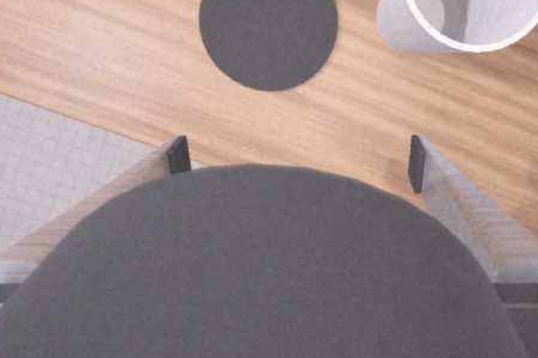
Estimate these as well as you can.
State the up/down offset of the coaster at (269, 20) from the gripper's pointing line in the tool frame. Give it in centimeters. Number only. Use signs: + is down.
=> -2.3
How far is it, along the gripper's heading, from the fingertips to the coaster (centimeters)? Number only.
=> 16.8
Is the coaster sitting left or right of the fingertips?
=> left
